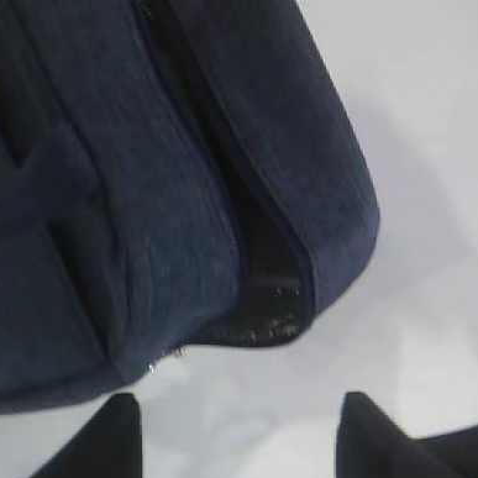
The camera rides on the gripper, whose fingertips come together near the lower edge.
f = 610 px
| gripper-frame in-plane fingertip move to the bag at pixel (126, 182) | 34 millimetres to the left / 37 millimetres up |
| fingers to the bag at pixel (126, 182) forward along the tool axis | 79 millimetres |
